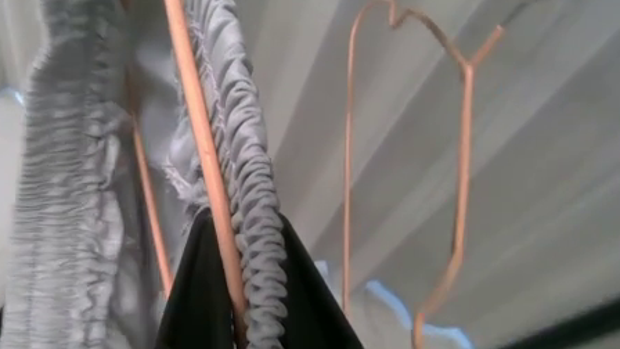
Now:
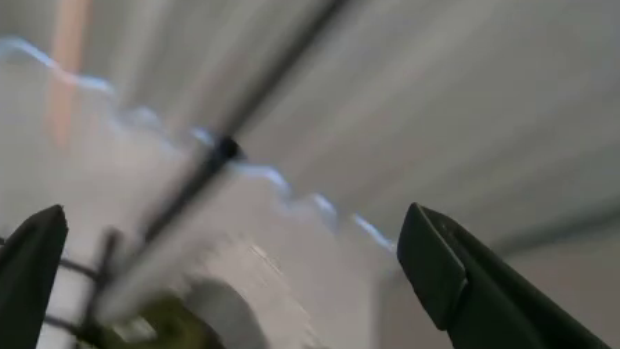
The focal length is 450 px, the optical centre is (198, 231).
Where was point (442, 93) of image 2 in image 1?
out of view
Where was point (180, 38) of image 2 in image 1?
[361, 205]
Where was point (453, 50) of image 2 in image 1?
out of view
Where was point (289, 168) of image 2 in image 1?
[478, 332]
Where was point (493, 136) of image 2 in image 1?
out of view
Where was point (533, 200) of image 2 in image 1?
out of view
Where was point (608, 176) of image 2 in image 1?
out of view
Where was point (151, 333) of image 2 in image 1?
out of view
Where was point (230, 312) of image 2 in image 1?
out of view
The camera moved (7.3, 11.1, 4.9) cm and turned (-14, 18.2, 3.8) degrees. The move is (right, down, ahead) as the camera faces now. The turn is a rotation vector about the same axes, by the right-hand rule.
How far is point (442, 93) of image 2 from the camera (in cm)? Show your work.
Same point in image 1: out of view, so can't triangulate
Estimated depth ≈ 102.9 cm
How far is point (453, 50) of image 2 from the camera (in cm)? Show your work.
Same point in image 1: out of view, so can't triangulate
Estimated depth ≈ 93.3 cm
